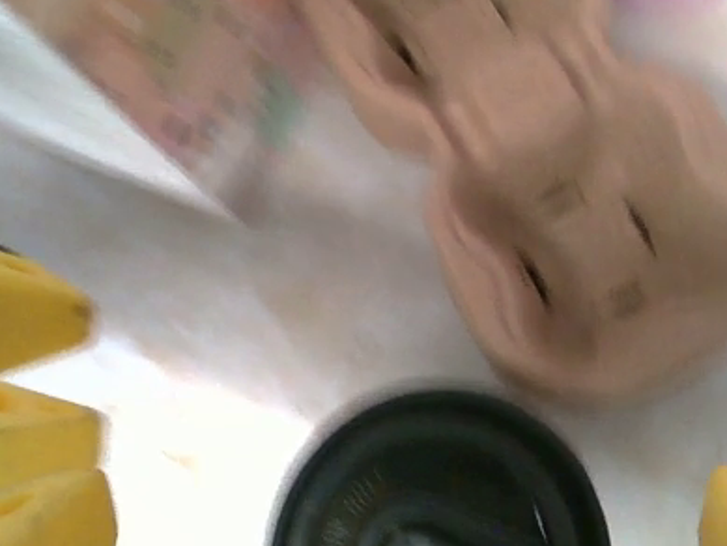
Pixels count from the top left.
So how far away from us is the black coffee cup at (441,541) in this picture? Around 18.0 cm.
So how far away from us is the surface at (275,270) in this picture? Around 33.3 cm.
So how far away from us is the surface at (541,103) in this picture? Around 24.5 cm.
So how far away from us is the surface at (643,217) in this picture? Around 26.6 cm.
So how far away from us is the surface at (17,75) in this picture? Around 21.5 cm.
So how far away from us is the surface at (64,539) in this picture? Around 8.6 cm.
